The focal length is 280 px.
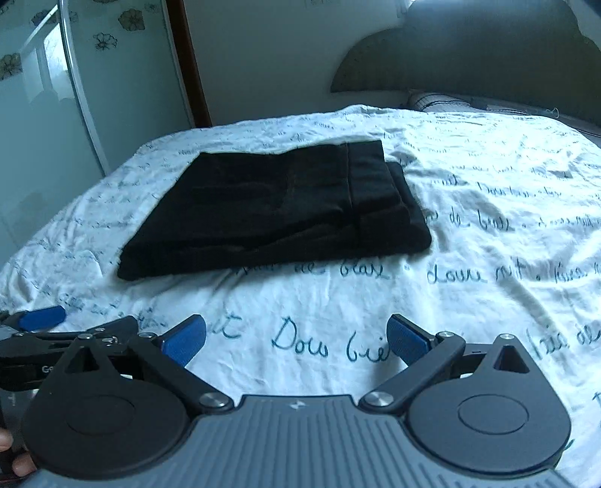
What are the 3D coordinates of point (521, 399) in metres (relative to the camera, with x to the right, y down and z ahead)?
(0.052, 0.035, 0.046)

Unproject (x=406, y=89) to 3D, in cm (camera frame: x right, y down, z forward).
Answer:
(49.5, -83.9, 114.3)

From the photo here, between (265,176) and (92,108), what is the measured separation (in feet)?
3.735

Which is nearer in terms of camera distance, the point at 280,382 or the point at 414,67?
the point at 280,382

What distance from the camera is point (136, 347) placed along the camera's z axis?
73 mm

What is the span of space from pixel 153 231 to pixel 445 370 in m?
0.249

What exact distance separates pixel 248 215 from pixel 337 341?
0.130m

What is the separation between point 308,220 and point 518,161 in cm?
32.6

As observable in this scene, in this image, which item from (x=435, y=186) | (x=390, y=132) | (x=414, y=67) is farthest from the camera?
(x=414, y=67)

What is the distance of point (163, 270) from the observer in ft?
0.676

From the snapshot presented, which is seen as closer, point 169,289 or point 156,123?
point 169,289

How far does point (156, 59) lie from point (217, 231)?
160.9cm

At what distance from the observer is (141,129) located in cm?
112.9

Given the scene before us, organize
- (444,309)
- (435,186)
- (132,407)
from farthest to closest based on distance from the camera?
1. (435,186)
2. (444,309)
3. (132,407)

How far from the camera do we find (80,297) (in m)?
0.200

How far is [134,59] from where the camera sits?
3.058ft

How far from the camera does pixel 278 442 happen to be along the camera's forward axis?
0.147ft

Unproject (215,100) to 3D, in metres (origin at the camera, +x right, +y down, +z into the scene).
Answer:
(-0.576, -0.980, 1.471)

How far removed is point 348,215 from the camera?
196 millimetres

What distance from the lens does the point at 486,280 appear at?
155mm

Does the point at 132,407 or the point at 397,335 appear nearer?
the point at 132,407

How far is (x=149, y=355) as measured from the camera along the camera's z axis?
2.77 inches

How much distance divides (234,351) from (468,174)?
29.5 cm
